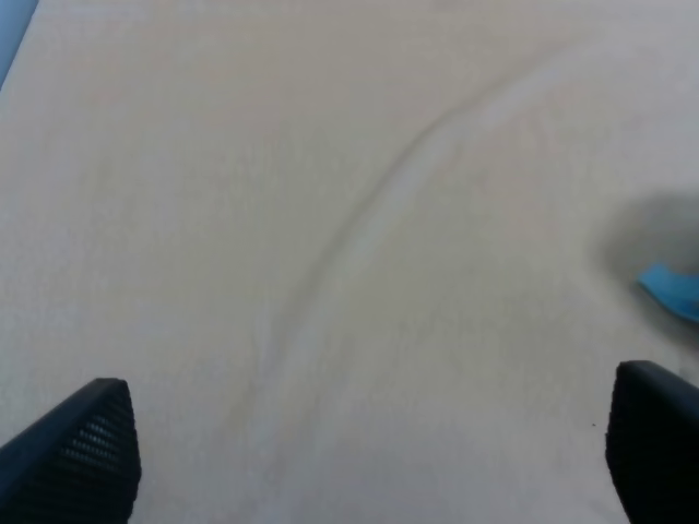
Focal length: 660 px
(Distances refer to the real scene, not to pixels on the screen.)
Q: Between the spot at pixel (620, 489) and the spot at pixel (58, 485), what's the distance?
A: 9.1 centimetres
Q: What's the straight distance from the spot at pixel (6, 480) over to the spot at pixel (38, 436)?
A: 1.2 centimetres
Q: Let me know the depth of the spot at pixel (58, 485).
A: 9.2 centimetres
Q: Looking at this photo, what's the depth of the spot at pixel (1, 473)?
A: 8.5 centimetres
Q: How much farther into the scene does the spot at pixel (620, 489) lie than the spot at pixel (23, 485)?
A: 3.3 centimetres
Q: Determine the distance from the spot at pixel (1, 473) to the spot at pixel (23, 485).
A: 0.4 centimetres
